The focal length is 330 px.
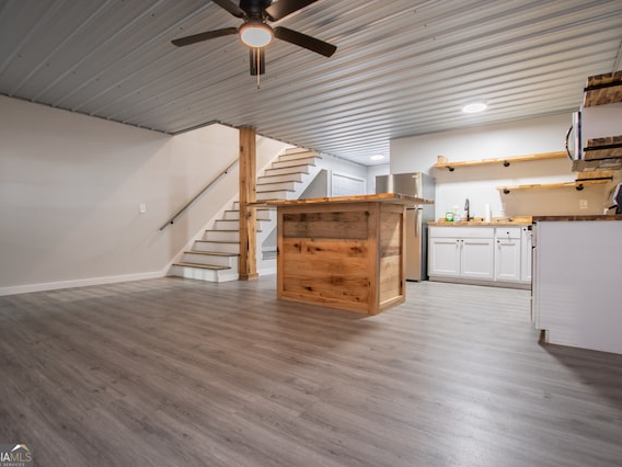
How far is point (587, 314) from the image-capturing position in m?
2.29

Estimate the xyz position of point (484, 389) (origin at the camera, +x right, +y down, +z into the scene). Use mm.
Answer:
(889, 798, 1702)

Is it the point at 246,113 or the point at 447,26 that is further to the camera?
the point at 246,113

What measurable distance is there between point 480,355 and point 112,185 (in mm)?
5304

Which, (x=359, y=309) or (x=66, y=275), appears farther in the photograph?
(x=66, y=275)

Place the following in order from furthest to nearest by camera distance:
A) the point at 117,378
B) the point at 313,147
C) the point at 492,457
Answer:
the point at 313,147 > the point at 117,378 > the point at 492,457

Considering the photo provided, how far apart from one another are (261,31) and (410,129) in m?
3.99

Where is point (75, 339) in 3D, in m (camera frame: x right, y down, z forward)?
(-1.76, 0.79, 2.51)

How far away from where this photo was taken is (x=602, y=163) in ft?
9.19

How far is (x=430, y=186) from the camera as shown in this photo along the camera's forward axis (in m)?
5.63

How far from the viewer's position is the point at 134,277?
17.7 feet

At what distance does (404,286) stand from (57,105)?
200 inches

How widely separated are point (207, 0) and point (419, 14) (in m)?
1.61

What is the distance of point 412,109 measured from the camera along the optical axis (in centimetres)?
470

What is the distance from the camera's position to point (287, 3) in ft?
7.11

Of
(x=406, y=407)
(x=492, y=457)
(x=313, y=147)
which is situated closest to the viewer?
(x=492, y=457)

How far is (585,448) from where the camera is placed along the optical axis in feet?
4.05

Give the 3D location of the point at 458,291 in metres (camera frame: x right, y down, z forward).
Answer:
(1.96, 0.76, 4.43)

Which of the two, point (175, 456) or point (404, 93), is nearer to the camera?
point (175, 456)

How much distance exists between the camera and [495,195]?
5.31m

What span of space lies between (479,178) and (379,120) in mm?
1900

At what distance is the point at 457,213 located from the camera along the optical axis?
5.47m

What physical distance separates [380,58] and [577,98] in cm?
281
